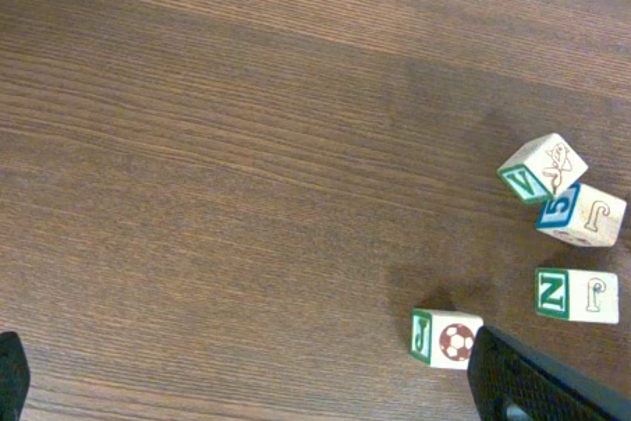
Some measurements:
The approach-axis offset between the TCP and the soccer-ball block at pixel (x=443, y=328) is 0.13 m.
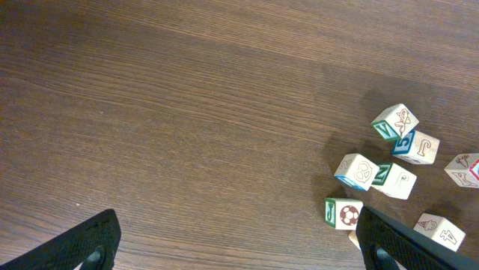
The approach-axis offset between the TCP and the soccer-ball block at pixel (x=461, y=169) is 0.17 m.
